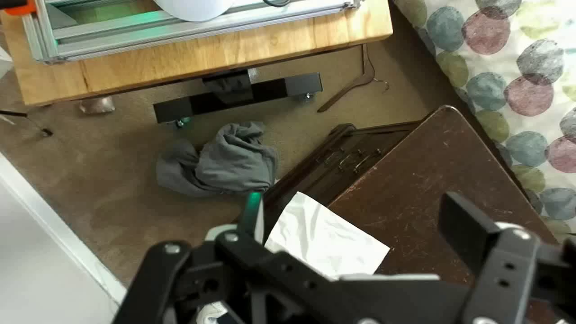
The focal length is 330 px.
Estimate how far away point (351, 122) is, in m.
1.357
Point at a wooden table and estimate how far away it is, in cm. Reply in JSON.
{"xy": [225, 50], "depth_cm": 59.1}
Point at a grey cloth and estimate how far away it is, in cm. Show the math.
Pixel: (230, 162)
Endpoints: (156, 164), (276, 156)
Span in the image = √((276 − 156)² + (164 − 156)²) = 120 px
Real span ≈ 46.2 cm
Depth = focal length × real span ÷ span in the image = 330 × 46.2 ÷ 120 = 127.1 cm
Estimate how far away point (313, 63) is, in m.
1.330
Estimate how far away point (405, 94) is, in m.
1.364
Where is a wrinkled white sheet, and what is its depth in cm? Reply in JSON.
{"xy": [326, 236], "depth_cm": 58.8}
